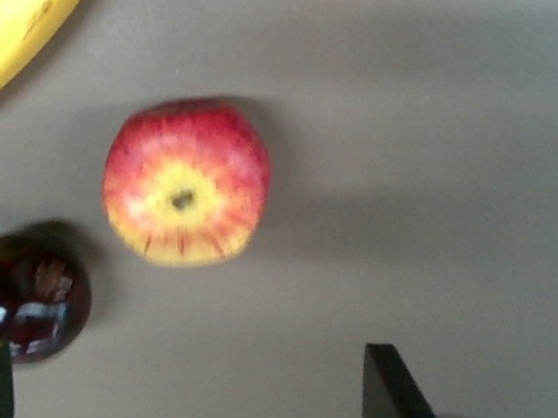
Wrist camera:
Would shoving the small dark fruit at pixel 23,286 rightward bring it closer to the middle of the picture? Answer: yes
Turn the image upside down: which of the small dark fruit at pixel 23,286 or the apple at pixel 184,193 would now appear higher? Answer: the small dark fruit
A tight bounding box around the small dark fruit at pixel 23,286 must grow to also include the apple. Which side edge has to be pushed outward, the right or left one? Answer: right
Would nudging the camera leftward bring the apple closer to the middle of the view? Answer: yes
